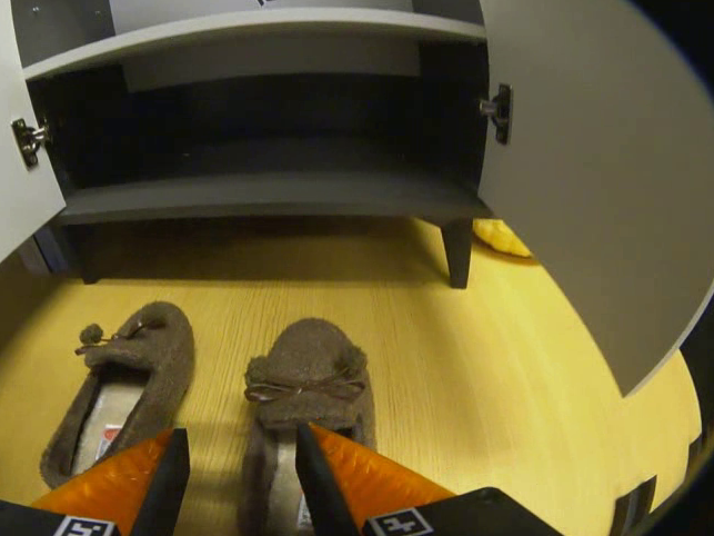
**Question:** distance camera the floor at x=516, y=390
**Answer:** ~11.6 inches

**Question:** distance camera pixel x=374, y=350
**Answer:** ~13.0 inches

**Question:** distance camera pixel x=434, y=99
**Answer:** ~17.6 inches

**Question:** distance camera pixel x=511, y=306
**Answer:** ~15.7 inches

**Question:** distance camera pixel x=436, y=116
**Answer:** ~17.5 inches

